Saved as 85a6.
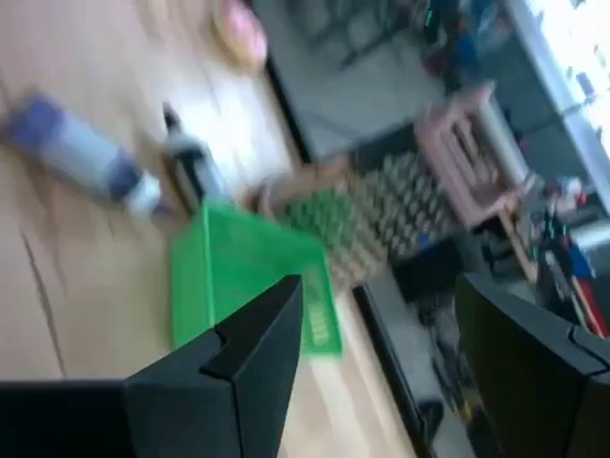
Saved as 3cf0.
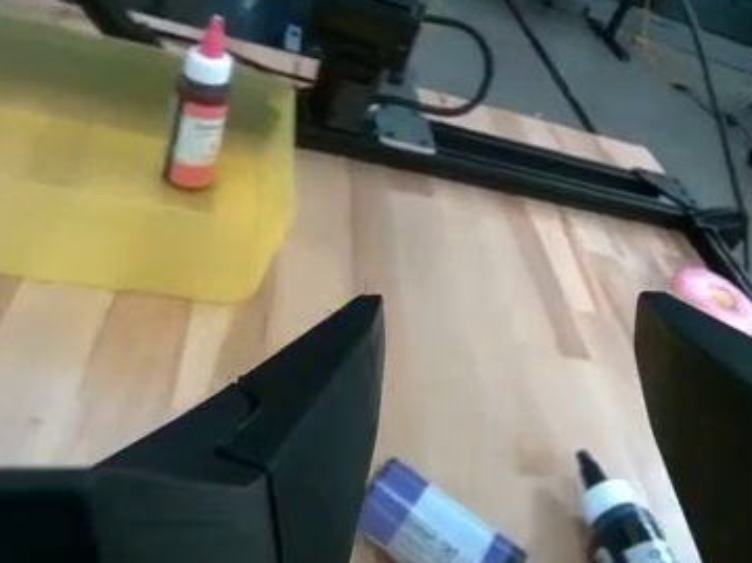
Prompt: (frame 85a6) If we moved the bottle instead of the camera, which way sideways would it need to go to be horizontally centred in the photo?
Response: right

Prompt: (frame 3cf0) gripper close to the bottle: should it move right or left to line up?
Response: right

